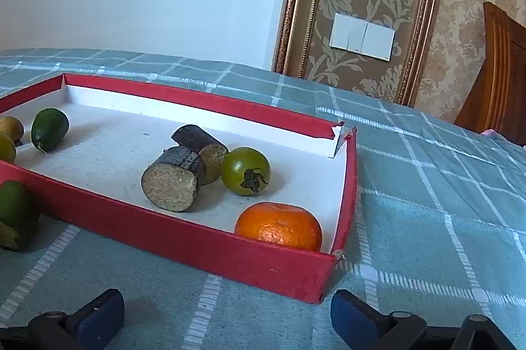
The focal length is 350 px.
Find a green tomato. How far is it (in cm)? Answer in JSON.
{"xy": [245, 170], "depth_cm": 23.1}
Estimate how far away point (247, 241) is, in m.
0.160
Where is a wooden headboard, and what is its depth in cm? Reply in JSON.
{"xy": [502, 102], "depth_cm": 77.1}
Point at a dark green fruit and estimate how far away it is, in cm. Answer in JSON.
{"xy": [49, 127], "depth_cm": 25.5}
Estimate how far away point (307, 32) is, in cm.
74.6
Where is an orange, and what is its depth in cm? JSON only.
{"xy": [277, 222], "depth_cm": 17.3}
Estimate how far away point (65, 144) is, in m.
0.278
